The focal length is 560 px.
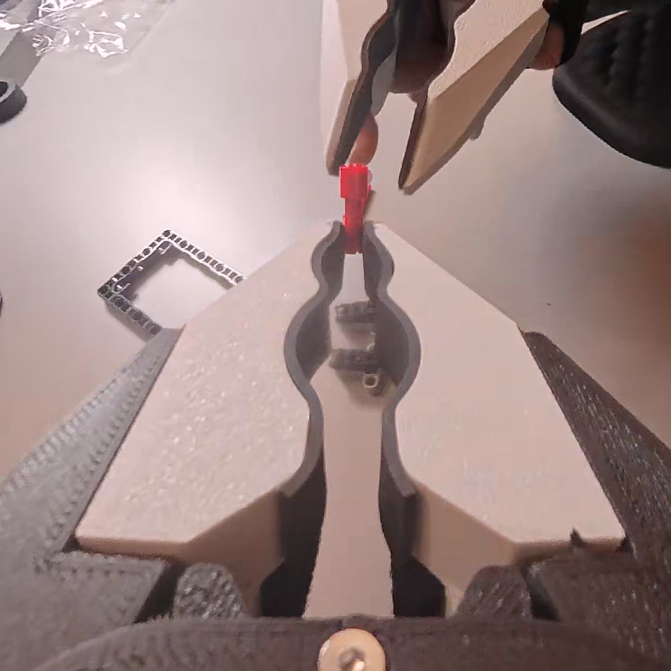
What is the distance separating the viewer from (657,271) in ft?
0.883

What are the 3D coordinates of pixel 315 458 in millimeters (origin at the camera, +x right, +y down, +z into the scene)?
(-2, 16, 76)

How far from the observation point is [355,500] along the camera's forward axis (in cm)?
24.6

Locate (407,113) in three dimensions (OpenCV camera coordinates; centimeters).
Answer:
(4.9, -15.0, 36.3)

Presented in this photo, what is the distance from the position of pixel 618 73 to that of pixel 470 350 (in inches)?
12.27

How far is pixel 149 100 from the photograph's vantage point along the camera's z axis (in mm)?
425

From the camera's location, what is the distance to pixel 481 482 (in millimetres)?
73

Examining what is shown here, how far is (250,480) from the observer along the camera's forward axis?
7.3cm

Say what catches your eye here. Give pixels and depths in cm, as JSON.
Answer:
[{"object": "grey table", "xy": [630, 336], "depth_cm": 25.6}, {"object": "red pin", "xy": [353, 199], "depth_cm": 14.8}]

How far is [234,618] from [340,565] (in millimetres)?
186

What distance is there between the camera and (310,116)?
38.0cm

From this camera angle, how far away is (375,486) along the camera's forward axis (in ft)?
0.811

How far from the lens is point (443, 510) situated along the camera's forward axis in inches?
2.75
